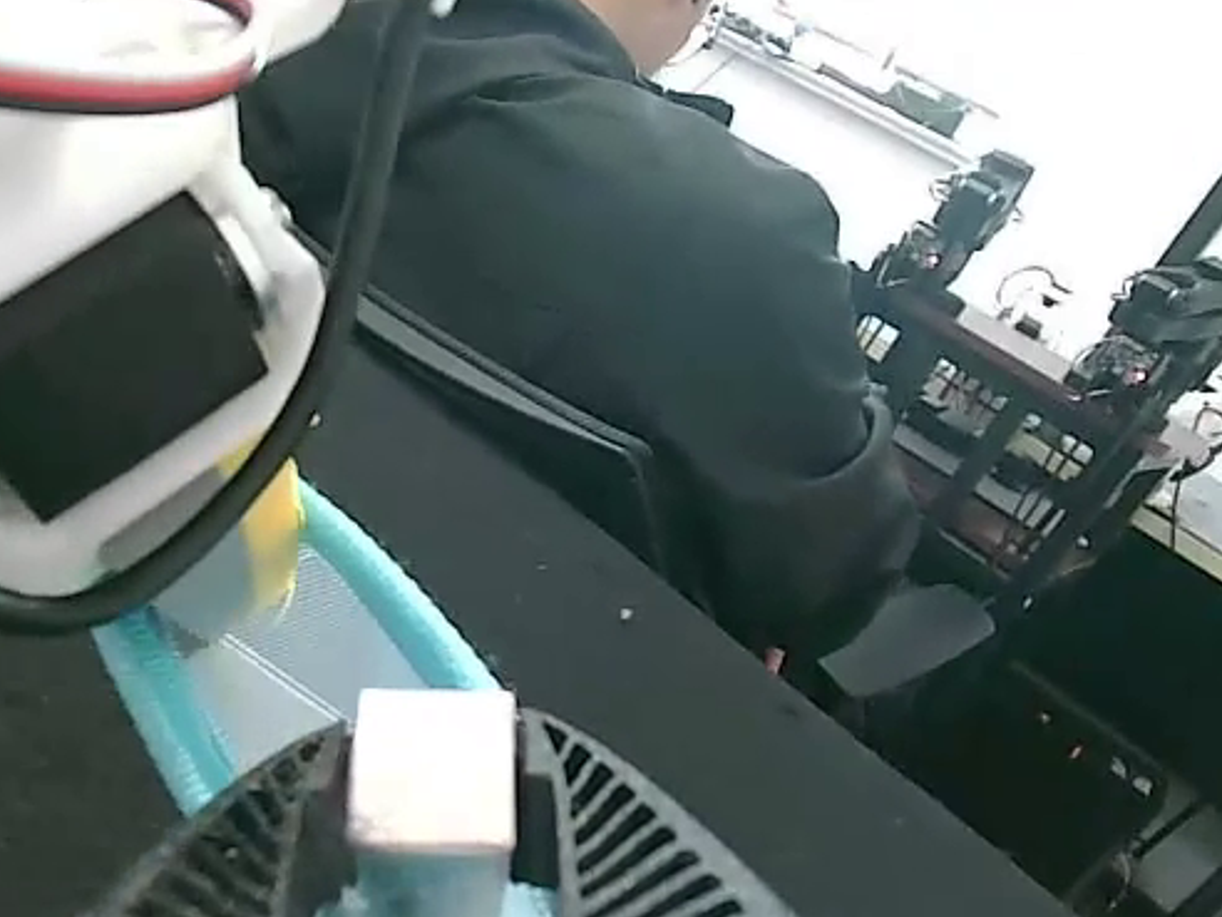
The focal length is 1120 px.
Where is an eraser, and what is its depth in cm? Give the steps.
Position in the image: (430, 774)
Edge pixels: (346, 827), (517, 827)
Span in the image = 517 - 346 = 171 px
Actual span ≈ 1.8 cm
Distance from the camera = focal length · actual span / span in the image = 1120 · 1.8 / 171 = 11.8 cm
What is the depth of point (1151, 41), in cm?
140.7
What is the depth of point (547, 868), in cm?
11.6
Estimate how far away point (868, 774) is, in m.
0.438
